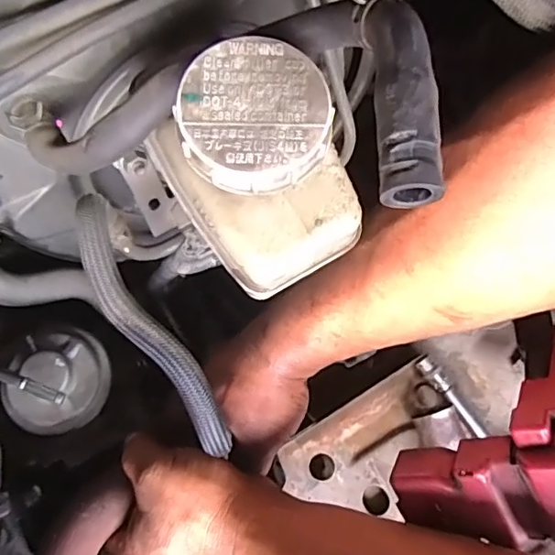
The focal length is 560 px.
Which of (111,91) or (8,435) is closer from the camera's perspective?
(111,91)

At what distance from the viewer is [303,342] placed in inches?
12.90

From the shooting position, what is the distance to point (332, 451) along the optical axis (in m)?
0.433

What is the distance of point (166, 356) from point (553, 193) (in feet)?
0.610

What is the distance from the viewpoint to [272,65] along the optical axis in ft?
0.645

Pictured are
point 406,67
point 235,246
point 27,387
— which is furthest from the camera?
point 27,387

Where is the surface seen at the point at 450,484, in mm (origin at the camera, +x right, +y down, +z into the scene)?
(86, 103, 276)

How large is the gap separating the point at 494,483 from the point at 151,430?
0.261 metres

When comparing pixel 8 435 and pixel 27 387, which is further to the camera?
pixel 8 435

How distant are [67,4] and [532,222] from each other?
21.2 cm

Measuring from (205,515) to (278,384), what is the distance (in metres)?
0.087

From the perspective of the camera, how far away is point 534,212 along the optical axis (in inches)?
9.14

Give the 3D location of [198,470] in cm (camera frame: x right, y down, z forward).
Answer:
(-4.7, 11.3, 32.7)

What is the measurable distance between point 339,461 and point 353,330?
16.3 cm

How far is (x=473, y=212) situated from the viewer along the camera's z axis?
0.240m

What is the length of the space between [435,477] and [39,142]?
0.247 meters

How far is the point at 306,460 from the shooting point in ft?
1.411

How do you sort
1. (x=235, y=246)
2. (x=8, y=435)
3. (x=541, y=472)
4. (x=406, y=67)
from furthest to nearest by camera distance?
1. (x=8, y=435)
2. (x=541, y=472)
3. (x=235, y=246)
4. (x=406, y=67)

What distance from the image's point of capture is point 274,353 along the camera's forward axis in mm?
340

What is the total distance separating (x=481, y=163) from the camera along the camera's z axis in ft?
0.765

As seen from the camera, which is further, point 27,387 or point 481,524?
point 27,387

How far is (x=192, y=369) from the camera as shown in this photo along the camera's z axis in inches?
10.65

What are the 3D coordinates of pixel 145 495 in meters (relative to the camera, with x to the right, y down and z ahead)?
(-0.078, 0.128, 0.326)
